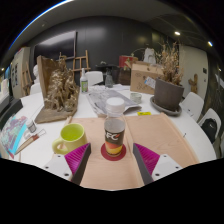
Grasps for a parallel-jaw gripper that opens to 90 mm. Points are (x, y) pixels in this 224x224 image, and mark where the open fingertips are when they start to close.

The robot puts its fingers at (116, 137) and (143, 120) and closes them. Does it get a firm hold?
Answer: No

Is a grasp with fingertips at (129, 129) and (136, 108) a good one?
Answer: No

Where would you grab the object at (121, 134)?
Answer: [[101, 113], [129, 115]]

